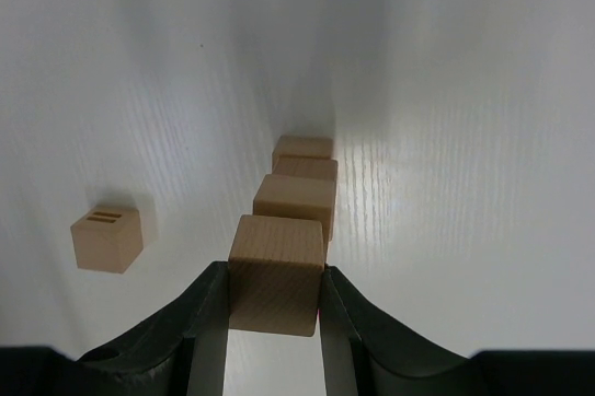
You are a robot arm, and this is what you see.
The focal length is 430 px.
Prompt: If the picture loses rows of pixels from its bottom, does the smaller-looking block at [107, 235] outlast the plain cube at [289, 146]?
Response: No

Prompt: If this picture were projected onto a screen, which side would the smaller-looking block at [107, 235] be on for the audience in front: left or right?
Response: Left

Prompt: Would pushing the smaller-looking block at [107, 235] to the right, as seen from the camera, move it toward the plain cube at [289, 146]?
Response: Yes

